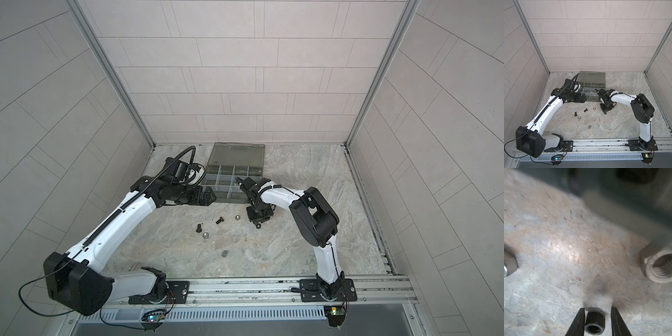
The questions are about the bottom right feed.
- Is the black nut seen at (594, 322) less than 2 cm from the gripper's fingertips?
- Yes
